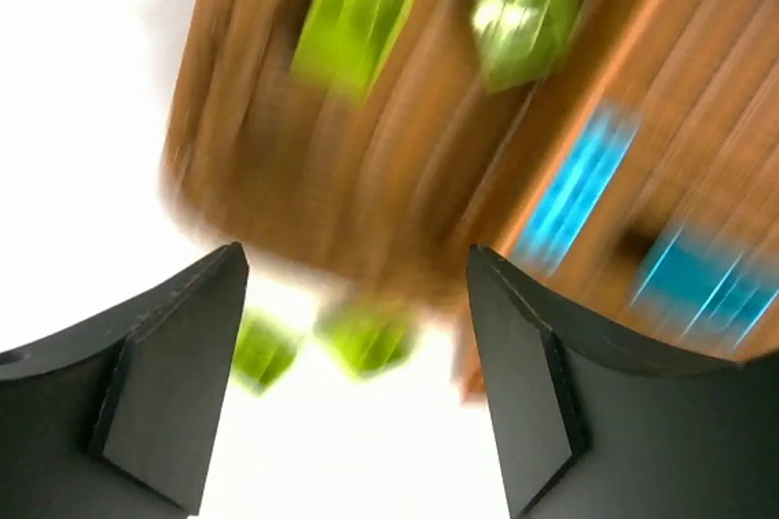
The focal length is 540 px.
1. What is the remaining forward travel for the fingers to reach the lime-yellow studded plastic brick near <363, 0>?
10 centimetres
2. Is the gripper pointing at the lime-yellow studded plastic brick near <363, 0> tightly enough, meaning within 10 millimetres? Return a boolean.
false
